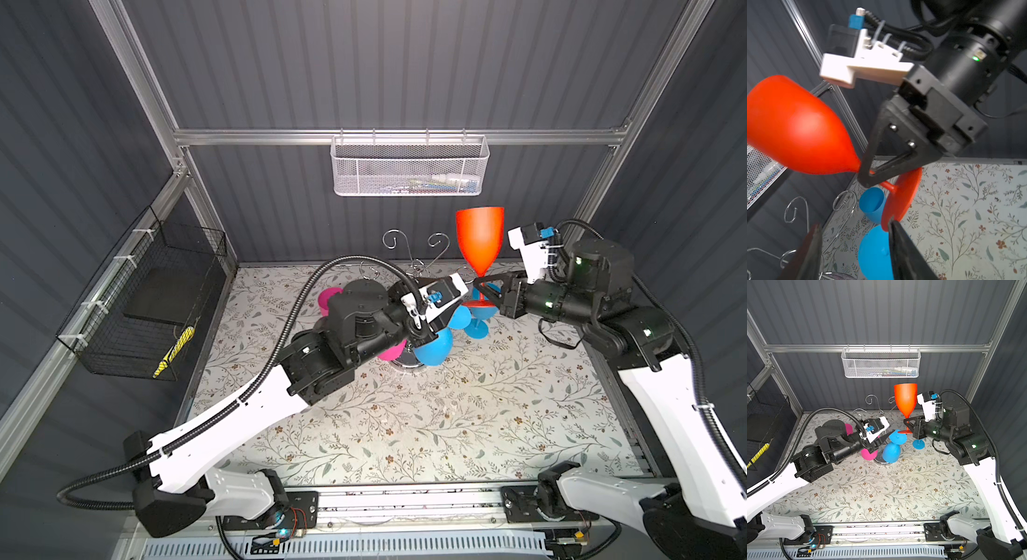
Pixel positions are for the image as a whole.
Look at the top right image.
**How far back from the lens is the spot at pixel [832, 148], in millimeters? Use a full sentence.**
The z-distance from the camera to the spot at pixel [832, 148] is 137 mm.

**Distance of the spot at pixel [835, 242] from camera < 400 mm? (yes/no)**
no

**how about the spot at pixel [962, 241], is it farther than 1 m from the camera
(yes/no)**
no

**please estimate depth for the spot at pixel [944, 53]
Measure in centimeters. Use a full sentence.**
The estimated depth of the spot at pixel [944, 53] from the camera is 14.4 cm.

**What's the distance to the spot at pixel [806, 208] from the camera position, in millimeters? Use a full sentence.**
The spot at pixel [806, 208] is at a depth of 612 mm.

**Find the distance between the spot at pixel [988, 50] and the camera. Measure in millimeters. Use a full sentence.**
The range from the camera to the spot at pixel [988, 50] is 137 mm.

